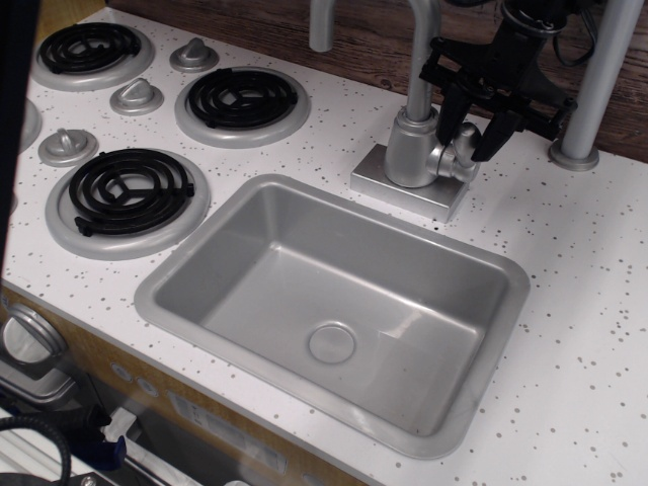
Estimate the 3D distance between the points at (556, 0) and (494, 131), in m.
0.095
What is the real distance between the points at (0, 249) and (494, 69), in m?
0.324
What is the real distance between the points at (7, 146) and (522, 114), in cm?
33.7
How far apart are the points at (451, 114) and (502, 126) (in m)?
0.036
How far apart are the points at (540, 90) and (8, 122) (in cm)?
34.1
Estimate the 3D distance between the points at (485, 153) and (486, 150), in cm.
0.3
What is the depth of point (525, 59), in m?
0.377
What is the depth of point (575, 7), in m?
0.347
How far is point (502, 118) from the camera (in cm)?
40.7
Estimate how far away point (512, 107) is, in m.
0.403
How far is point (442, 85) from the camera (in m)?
0.422
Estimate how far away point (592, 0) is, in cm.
35.7
